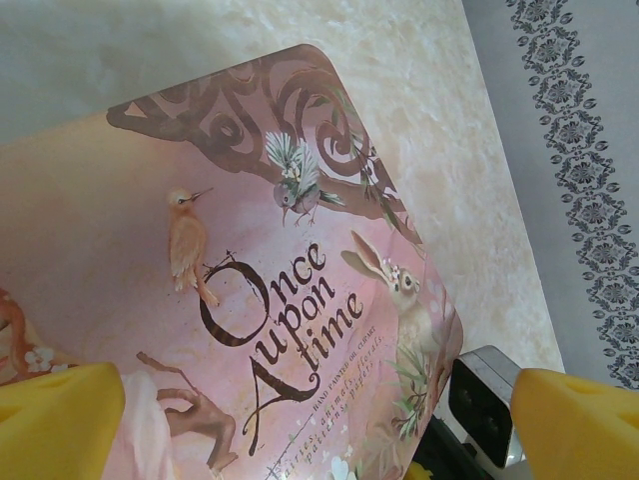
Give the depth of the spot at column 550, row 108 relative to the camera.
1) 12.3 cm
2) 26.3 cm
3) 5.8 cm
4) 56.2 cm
4)
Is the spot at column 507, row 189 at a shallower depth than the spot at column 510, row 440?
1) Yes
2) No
2)
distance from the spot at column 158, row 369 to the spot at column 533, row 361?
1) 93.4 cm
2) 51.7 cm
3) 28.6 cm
2)
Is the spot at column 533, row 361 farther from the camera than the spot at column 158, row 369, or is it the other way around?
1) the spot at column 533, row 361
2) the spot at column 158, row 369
1)
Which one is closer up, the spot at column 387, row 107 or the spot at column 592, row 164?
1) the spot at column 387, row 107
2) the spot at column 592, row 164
1)
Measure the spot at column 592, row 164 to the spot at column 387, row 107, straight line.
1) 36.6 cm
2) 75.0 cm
1)
